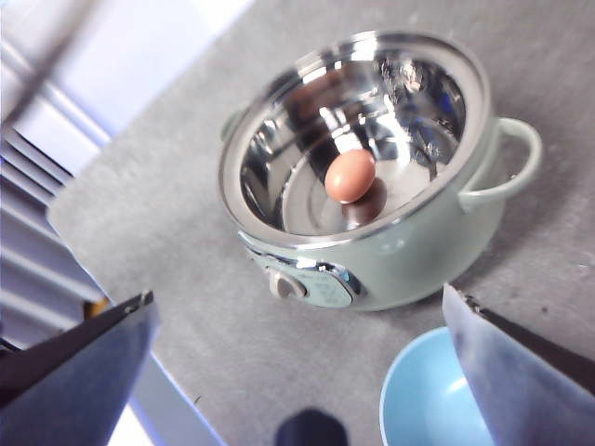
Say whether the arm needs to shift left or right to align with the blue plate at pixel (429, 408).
right
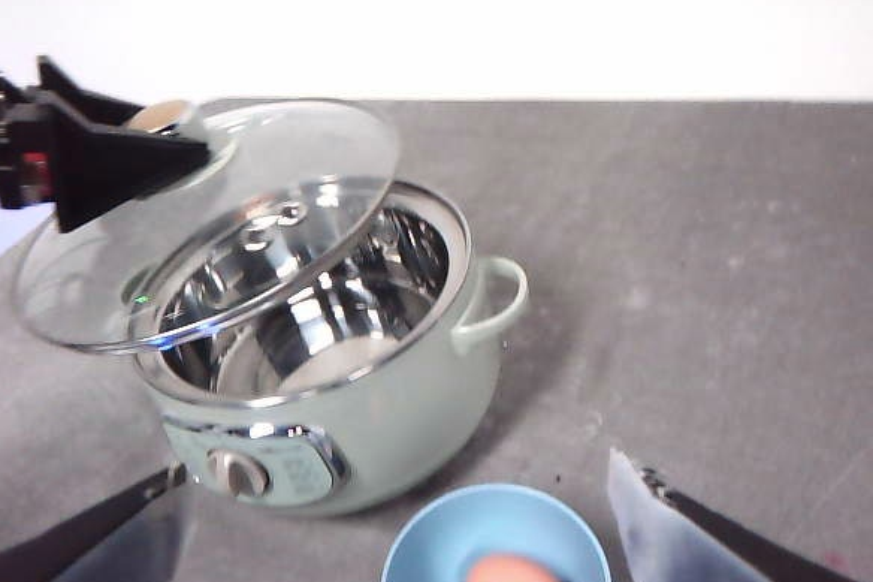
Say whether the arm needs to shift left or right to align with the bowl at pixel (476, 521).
right
